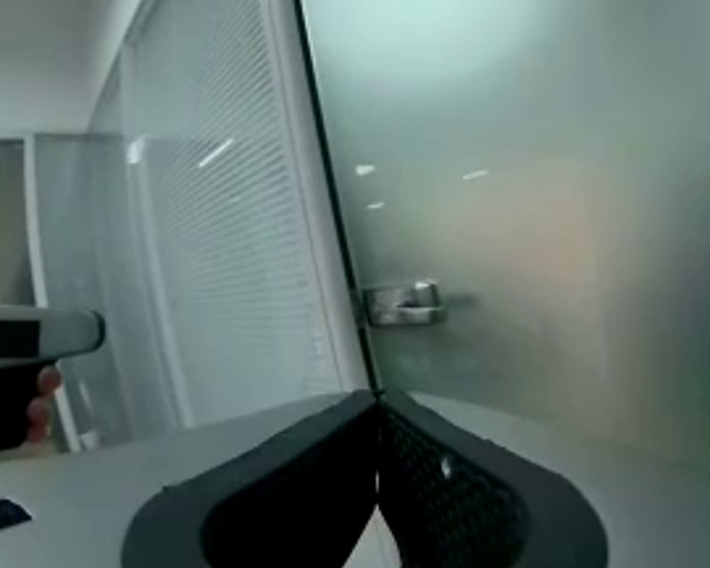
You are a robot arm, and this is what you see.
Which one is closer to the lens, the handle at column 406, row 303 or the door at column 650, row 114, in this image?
the door
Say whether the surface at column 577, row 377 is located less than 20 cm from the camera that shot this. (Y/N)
N
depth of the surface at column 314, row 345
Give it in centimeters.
81.2 cm
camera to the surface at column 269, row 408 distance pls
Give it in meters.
0.962 m
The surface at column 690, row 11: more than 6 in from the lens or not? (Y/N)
Y
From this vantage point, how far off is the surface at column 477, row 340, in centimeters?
59.4 cm
